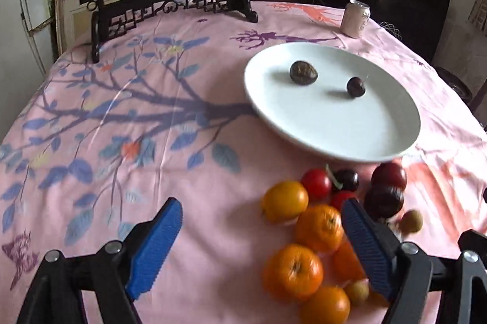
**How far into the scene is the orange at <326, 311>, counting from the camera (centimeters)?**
12.6

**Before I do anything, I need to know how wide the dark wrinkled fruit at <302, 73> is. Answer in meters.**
0.042

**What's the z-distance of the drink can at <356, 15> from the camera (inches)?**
19.2

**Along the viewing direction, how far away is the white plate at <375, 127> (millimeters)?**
296

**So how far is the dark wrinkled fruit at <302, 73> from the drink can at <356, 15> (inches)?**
12.1

